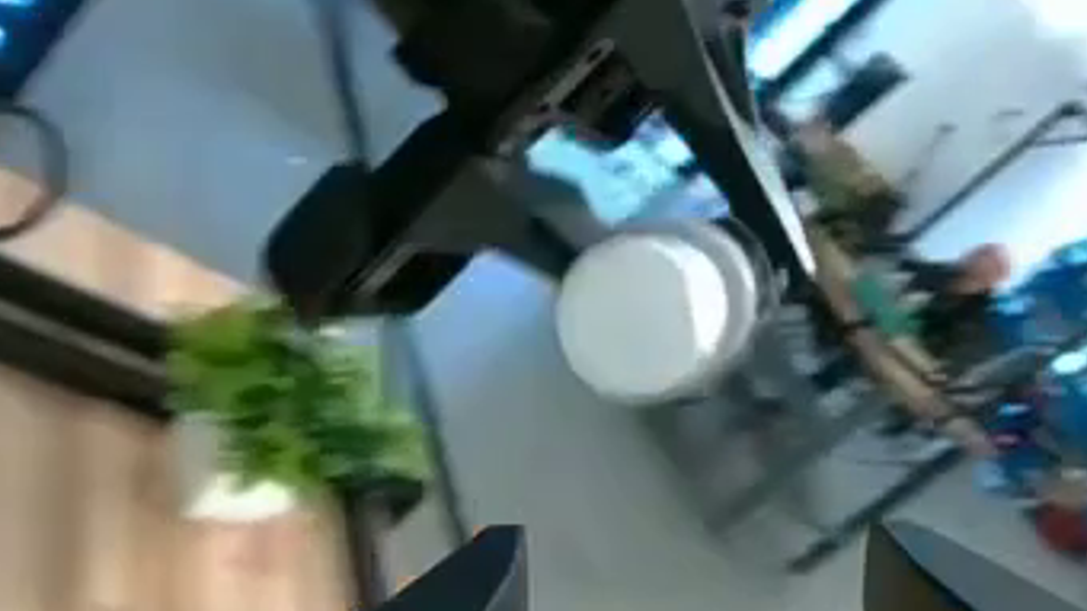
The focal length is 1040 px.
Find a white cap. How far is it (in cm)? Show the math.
Position in the image: (644, 302)
Edges: (557, 318), (733, 318)
Size in pixels = 733 − 557 = 176 px
Actual size ≈ 3.3 cm
Distance = focal length × actual size ÷ size in pixels = 1040 × 3.3 ÷ 176 = 19.5 cm
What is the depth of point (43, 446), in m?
0.581
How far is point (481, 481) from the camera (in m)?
2.707
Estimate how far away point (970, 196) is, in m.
4.319
